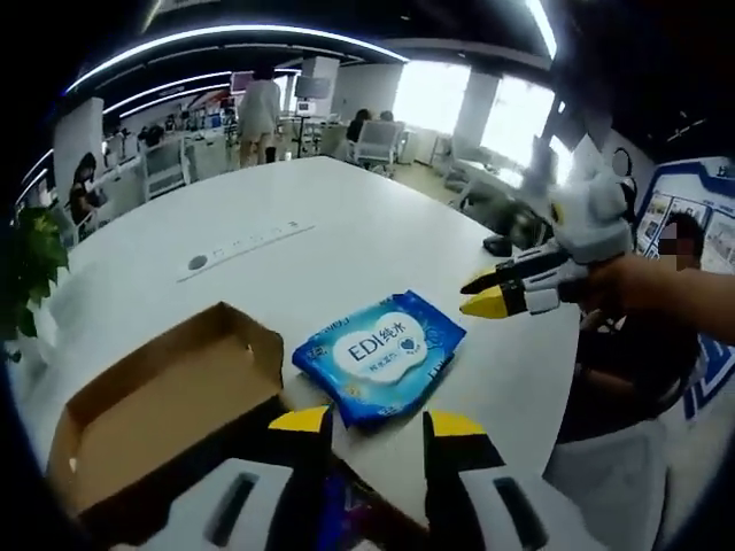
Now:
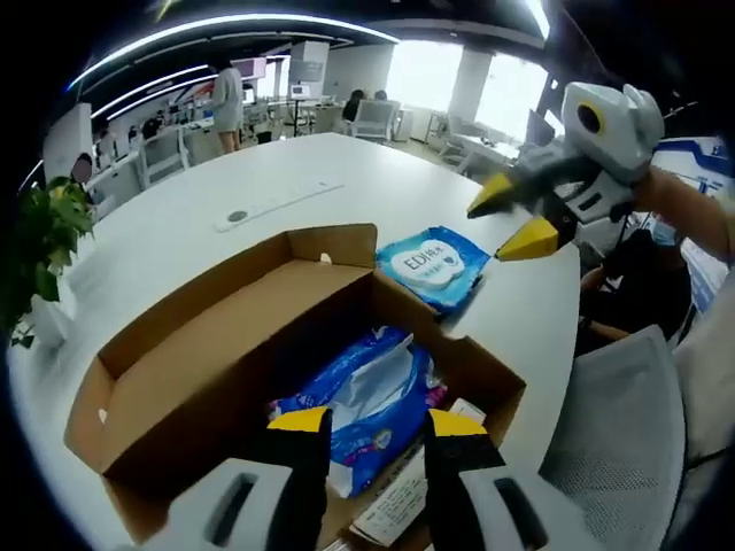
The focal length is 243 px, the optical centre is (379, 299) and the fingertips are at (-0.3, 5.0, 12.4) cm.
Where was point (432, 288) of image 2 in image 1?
[379, 386]
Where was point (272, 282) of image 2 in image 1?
[208, 363]
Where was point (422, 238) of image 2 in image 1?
[380, 310]
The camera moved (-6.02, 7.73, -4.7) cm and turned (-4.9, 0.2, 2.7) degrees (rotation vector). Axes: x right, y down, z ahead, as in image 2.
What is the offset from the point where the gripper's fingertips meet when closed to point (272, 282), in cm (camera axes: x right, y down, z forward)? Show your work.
Match in image 1: (208, 363)
Lens distortion: too large to triangulate
Depth ≈ 23.8 cm
Right of the camera ≈ -11.3 cm
Down from the camera ≈ -1.8 cm
Offset = (right, down, depth) - fingertips = (-11.3, -1.8, 23.8) - (-0.3, 5.0, 12.4) = (-11.0, -6.8, 11.4) cm
Between the fingers? no
